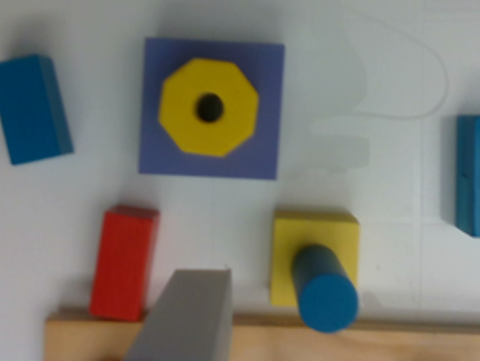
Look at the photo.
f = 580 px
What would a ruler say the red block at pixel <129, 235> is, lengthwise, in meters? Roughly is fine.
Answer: 0.06
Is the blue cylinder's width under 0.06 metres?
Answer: Yes
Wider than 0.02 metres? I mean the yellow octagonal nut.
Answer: Yes
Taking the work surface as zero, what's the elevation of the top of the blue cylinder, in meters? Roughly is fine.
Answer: 0.09
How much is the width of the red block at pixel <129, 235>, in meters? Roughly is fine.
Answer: 0.03
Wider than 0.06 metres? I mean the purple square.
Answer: Yes
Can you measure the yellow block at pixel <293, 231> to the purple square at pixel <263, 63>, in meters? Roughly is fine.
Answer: 0.10
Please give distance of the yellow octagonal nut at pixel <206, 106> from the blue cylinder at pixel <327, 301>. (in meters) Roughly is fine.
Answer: 0.12
